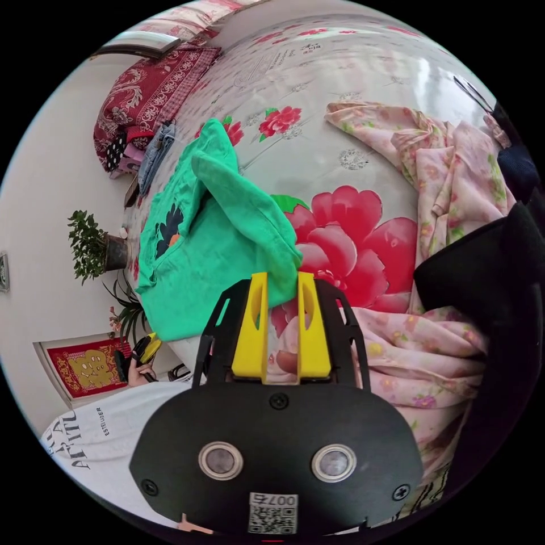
> distance camera point [342, 267]
[millimeters]
182 mm
> i need the depth for point [357, 306]
[millimeters]
172 mm
> Compute the depth of point [156, 226] in camera coordinates. [millimeters]
506 mm
> How far is point [232, 229] from me, looking through this camera, in millimeters?
270 mm
> ok so point [158, 226] and point [175, 208], which one is further away from the camera in this shot
point [158, 226]
